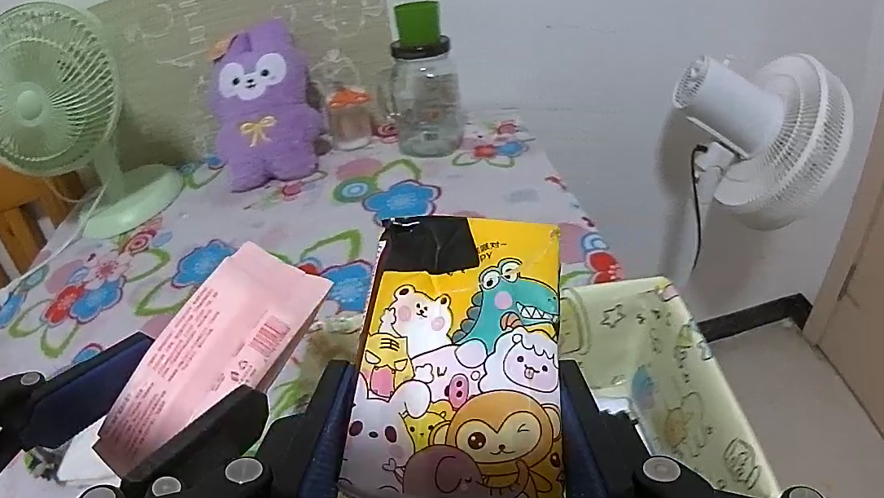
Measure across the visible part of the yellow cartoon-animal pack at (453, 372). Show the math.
Physical span ≈ 4.5 cm
Edges: (357, 375), (557, 370)
Apparent span = √((557 − 357)² + (375 − 370)²) = 200 px
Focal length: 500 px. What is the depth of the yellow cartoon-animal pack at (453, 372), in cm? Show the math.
Depth = focal length × physical span / apparent span = 500 × 4.5 / 200 = 11.2 cm
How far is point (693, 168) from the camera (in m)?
0.686
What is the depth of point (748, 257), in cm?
105.0
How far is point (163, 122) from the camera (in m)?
0.666
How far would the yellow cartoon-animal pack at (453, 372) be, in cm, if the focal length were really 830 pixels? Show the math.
Depth = focal length × physical span / apparent span = 830 × 4.5 / 200 = 18.7 cm
